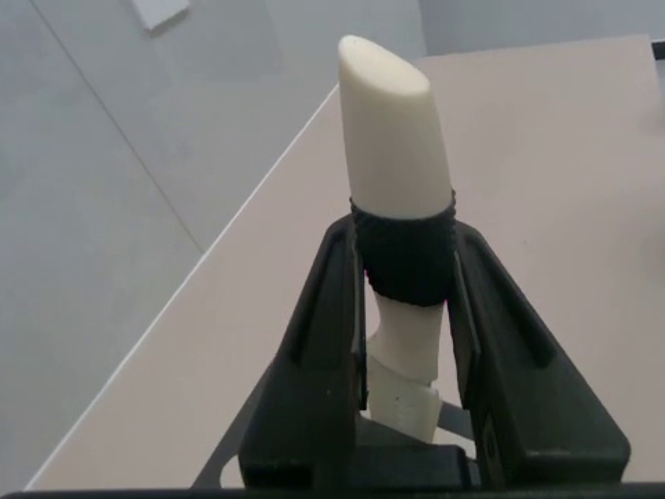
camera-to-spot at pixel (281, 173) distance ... 79.0 cm.
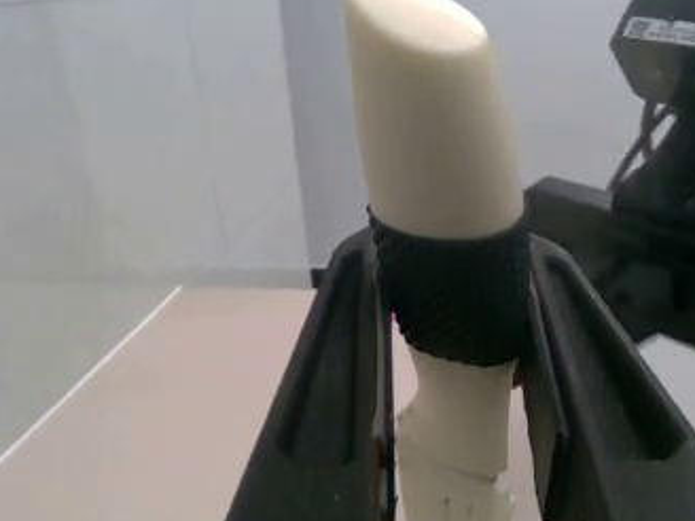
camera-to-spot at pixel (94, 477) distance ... 61.4 cm.
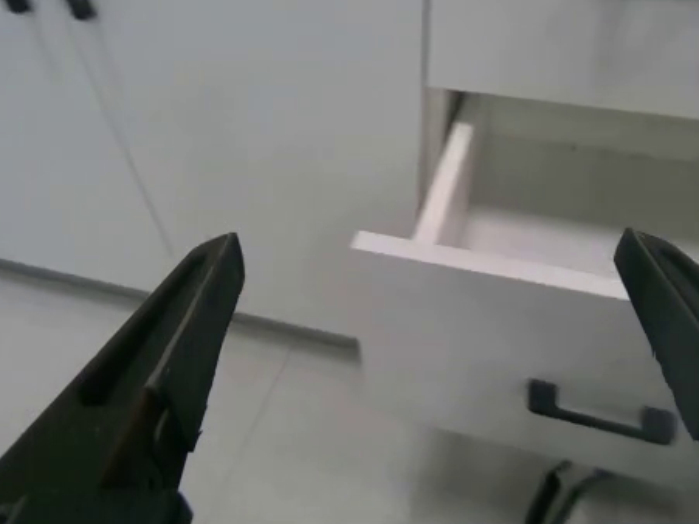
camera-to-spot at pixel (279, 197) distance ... 67.4 cm.
